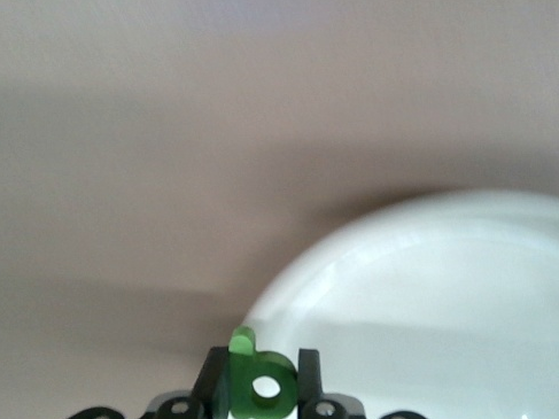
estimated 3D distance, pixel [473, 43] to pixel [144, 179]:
14 cm
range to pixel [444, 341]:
19 cm
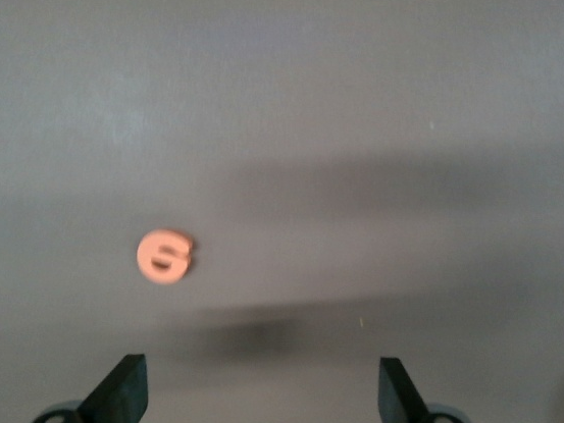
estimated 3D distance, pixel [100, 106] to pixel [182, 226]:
7 cm
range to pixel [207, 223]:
20 cm
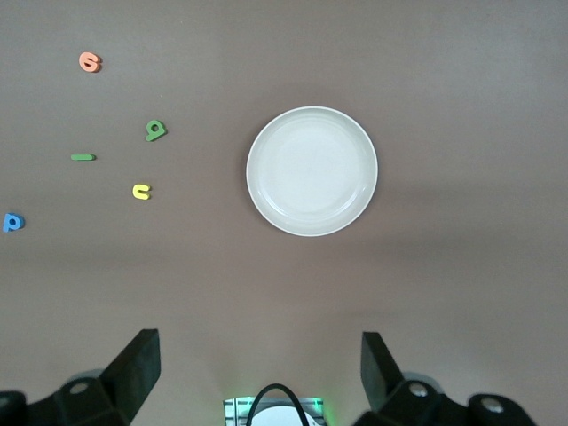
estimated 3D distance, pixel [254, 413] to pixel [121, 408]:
65 cm
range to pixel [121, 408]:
12 cm
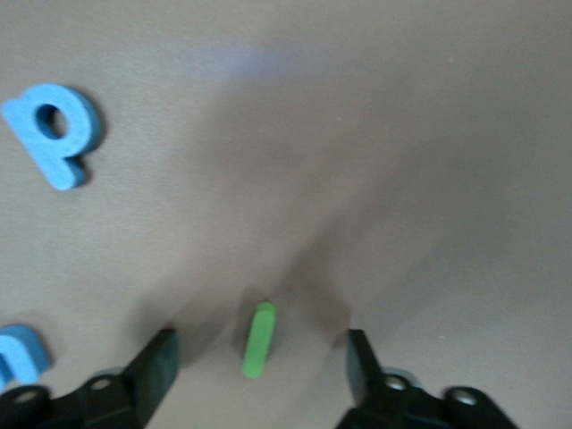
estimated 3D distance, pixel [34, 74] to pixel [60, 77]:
1 cm
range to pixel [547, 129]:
14 cm
